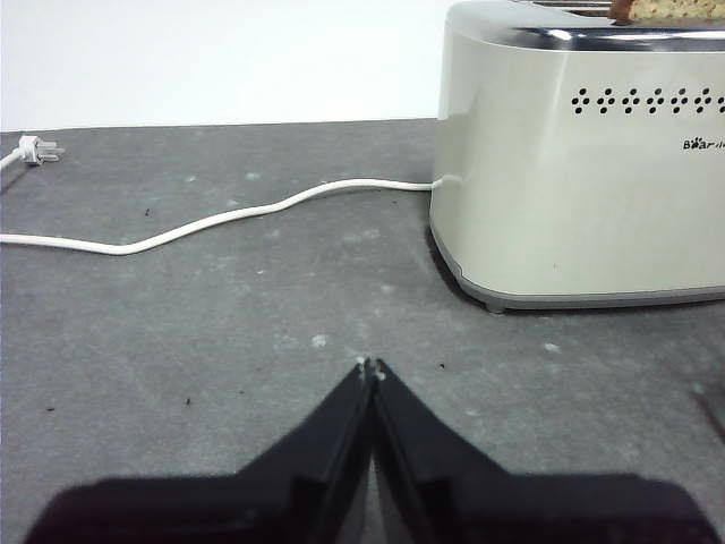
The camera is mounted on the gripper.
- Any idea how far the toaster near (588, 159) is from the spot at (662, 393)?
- 139 mm
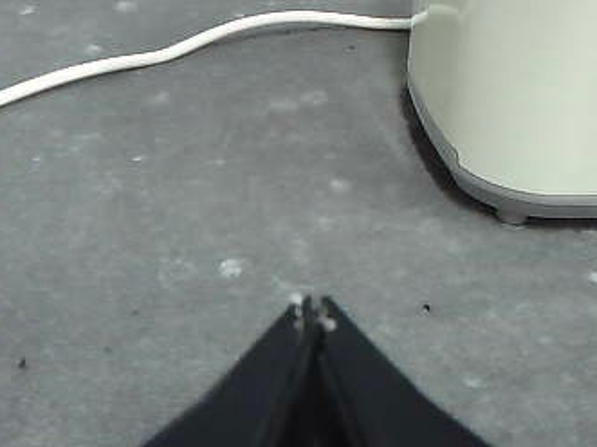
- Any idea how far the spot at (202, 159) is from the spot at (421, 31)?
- 124 mm
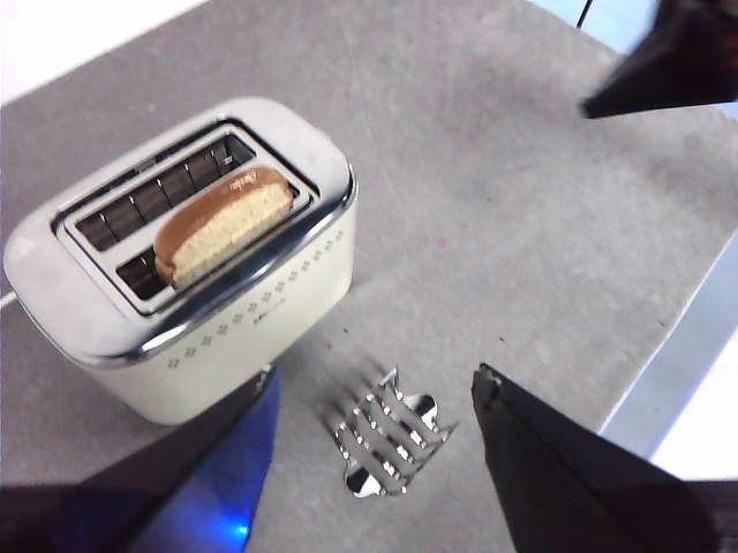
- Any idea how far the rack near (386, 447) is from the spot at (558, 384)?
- 188 mm
